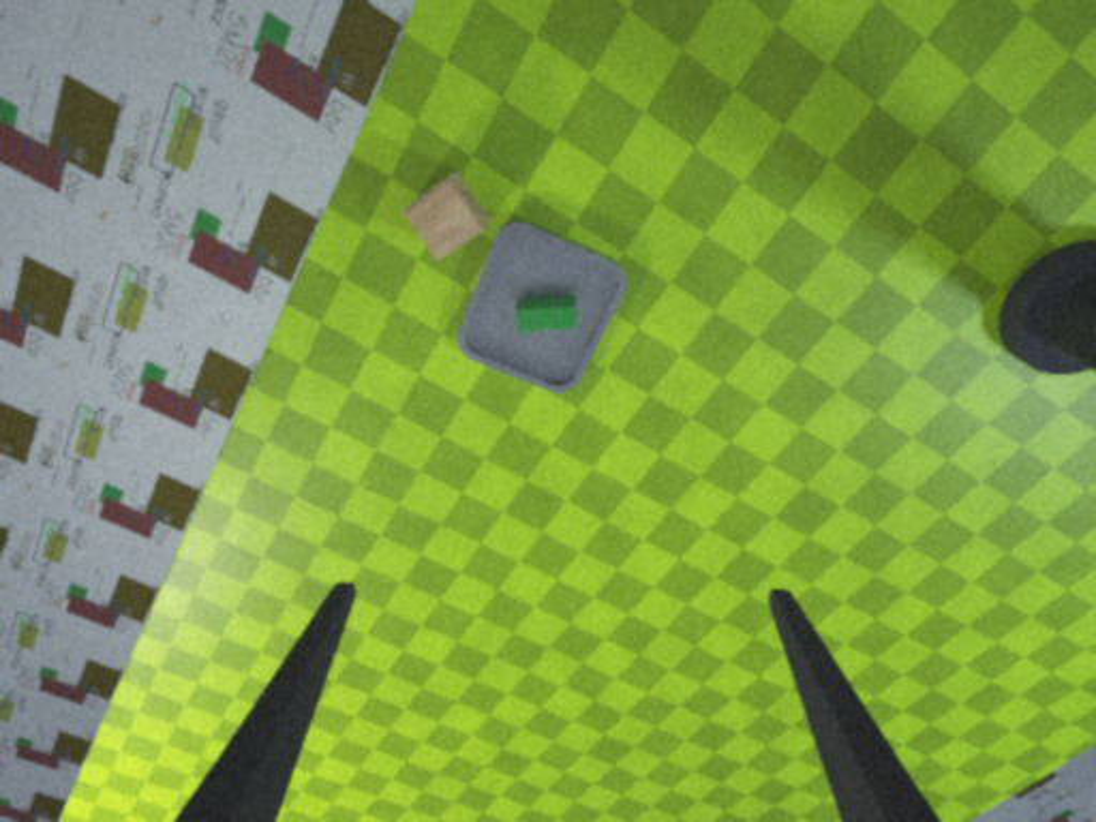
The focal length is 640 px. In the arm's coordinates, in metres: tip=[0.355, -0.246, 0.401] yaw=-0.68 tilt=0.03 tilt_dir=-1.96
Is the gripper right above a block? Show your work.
Block: pixel (546, 313)
Where the gripper would land: (559, 247)
Error right in the picture: about -0.009 m
Error up in the picture: about -0.040 m
Picture right, in the arm's axes = (cos(yaw), sin(yaw)) = (cos(-0.68), sin(-0.68)) = (0.778, -0.629)
Picture up, in the arm's axes = (-sin(yaw), cos(yaw)) = (0.629, 0.778)
Move = error right * picture right + error up * picture up = -0.009 * (0.778, -0.629) + (-0.040) * (0.629, 0.778) = (-0.032, -0.025) m
Target = tip + move = (0.355, -0.246) + (-0.032, -0.025) = (0.323, -0.271) m
Length of the move = sqrt((-0.032)^2 + (-0.025)^2) = 0.041 m
Lined up (within 0.02 m)? 0.041 >= 0.02, so no
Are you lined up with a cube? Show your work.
Cube: pixel (446, 215)
Where the gripper would land: (559, 247)
Error right in the picture: about -0.068 m
Error up in the picture: about 0.025 m
Picture right, in the arm's axes = (cos(yaw), sin(yaw)) = (cos(-0.68), sin(-0.68)) = (0.778, -0.629)
Picture up, in the arm's axes = (-sin(yaw), cos(yaw)) = (0.629, 0.778)
Move = error right * picture right + error up * picture up = -0.068 * (0.778, -0.629) + 0.025 * (0.629, 0.778) = (-0.037, 0.062) m
Target = tip + move = (0.355, -0.246) + (-0.037, 0.062) = (0.318, -0.184) m
Length of the move = sqrt((-0.037)^2 + 0.062^2) = 0.072 m
Lined up (within 0.02 m)? 0.072 >= 0.02, so no
